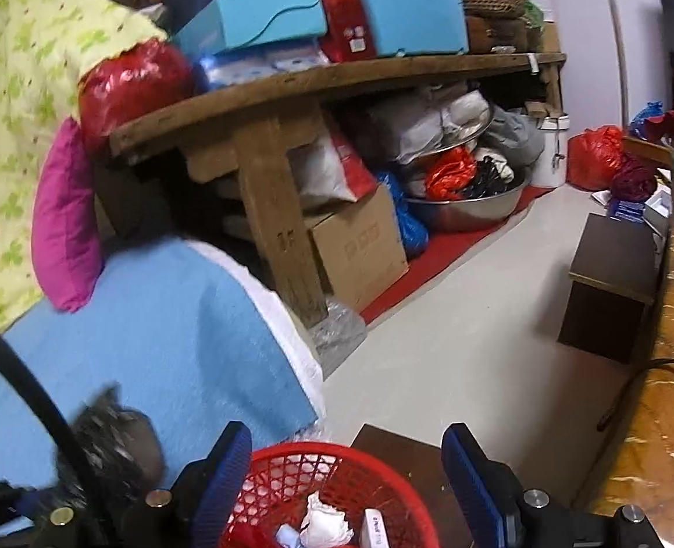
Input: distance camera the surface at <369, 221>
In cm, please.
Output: 96.0 centimetres, roughly.
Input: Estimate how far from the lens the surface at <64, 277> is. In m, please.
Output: Roughly 0.537 metres from the viewpoint.
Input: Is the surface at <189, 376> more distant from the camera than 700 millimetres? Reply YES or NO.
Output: NO
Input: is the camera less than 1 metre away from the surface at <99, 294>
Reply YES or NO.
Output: YES
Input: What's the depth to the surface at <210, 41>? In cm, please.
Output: 52.3 centimetres from the camera.
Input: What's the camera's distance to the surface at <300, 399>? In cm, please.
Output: I'd say 37.7 centimetres.
